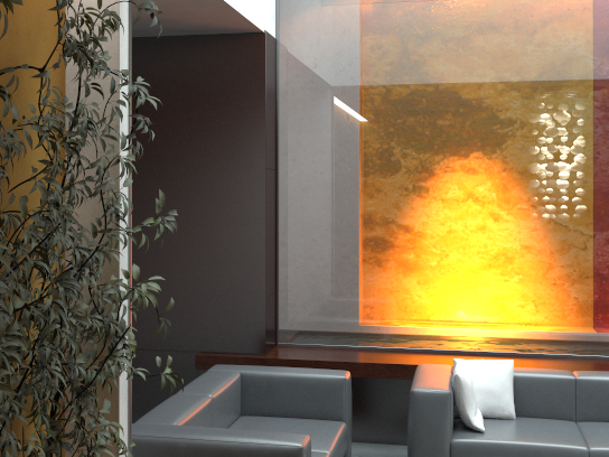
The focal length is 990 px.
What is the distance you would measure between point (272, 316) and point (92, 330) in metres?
3.96

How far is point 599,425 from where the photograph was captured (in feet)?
20.8

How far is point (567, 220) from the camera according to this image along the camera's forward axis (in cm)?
751

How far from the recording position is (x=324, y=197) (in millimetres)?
7780

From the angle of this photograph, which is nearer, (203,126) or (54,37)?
(54,37)

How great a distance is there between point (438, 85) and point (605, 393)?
255 cm

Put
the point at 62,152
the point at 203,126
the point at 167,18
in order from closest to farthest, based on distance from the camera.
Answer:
1. the point at 62,152
2. the point at 167,18
3. the point at 203,126

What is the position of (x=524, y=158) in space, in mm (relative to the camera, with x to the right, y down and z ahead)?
(1621, -523, 7540)

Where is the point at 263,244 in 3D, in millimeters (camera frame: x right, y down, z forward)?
(-305, 120, 7380)

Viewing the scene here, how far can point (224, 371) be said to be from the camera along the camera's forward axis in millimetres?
6402

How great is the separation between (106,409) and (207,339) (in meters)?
3.50

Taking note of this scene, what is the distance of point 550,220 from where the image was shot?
24.7 feet

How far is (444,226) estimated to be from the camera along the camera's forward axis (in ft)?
25.1

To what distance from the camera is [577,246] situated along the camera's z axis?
296 inches

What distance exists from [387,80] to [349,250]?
4.40 ft

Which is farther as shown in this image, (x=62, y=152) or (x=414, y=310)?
(x=414, y=310)

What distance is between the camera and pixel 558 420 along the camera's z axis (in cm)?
645

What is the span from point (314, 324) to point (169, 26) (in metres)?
2.56

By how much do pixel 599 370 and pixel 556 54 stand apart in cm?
229

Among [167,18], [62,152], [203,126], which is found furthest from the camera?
[203,126]

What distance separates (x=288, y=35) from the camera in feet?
25.5

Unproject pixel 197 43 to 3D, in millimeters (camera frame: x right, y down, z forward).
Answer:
(-803, -1397, 7401)

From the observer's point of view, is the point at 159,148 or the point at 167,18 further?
the point at 159,148
